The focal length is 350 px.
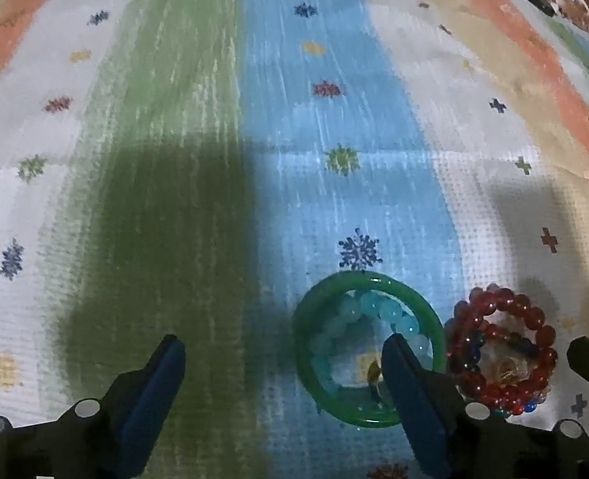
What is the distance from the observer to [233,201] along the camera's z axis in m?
0.178

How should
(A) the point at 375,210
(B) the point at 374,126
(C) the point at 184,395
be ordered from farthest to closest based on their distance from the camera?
(B) the point at 374,126, (A) the point at 375,210, (C) the point at 184,395

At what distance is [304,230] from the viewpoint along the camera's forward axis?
17.6cm

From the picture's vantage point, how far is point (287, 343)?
15.2cm

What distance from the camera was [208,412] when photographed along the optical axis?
5.20 inches

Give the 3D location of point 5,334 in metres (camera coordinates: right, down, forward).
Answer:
(-0.144, 0.046, 0.126)

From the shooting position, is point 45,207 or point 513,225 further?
point 513,225

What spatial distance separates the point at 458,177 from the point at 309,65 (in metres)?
0.128

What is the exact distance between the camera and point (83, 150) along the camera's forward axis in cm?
17.6

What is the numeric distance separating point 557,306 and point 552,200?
82mm

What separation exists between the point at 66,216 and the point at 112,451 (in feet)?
0.462

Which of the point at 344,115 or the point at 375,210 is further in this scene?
the point at 344,115

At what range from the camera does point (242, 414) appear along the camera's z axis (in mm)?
134

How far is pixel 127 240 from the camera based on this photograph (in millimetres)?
159

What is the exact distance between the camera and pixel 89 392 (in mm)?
124

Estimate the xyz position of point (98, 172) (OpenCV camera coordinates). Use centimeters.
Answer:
(-10.9, -3.8, 17.1)

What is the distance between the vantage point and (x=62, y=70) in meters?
0.202

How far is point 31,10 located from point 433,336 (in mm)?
475

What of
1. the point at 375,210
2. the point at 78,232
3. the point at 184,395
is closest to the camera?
the point at 184,395

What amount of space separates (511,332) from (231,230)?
163 mm

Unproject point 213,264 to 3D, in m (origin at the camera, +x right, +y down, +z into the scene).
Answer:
(-0.038, 0.012, 0.162)

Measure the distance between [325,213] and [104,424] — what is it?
0.143 metres

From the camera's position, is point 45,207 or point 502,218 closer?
point 45,207
